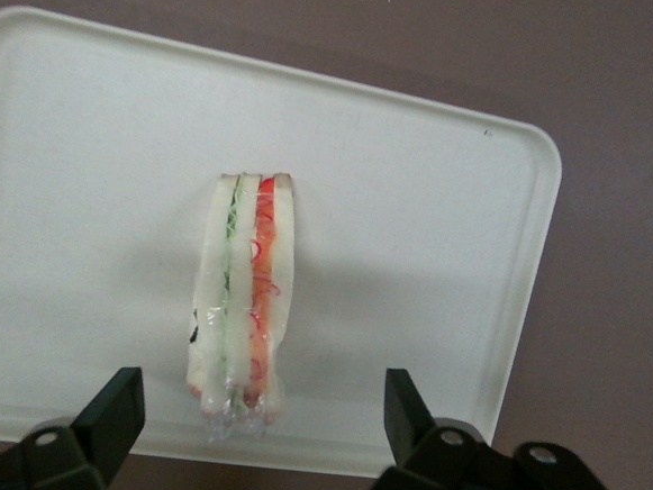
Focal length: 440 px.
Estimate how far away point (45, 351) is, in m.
0.280
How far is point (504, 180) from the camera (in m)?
0.302
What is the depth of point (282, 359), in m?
0.302
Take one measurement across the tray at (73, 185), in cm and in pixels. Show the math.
Physical size ≈ 27.1 cm
Edge pixels: (224, 461), (268, 63)
Size in pixels = √((268 − 224)² + (461 − 63)²) = 400 px
